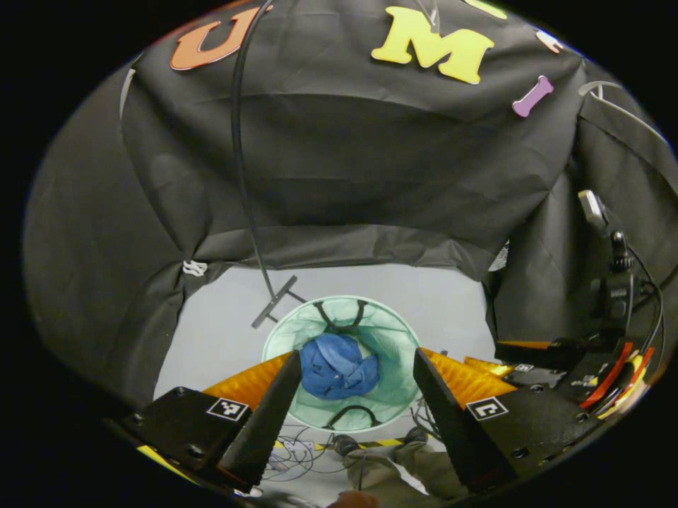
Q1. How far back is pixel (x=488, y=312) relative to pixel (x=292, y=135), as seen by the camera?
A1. approx. 17.1 inches

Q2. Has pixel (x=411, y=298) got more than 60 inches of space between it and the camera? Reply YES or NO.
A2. NO

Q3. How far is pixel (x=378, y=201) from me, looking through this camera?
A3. approx. 27.8 inches

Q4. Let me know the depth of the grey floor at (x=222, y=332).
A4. approx. 31.0 inches

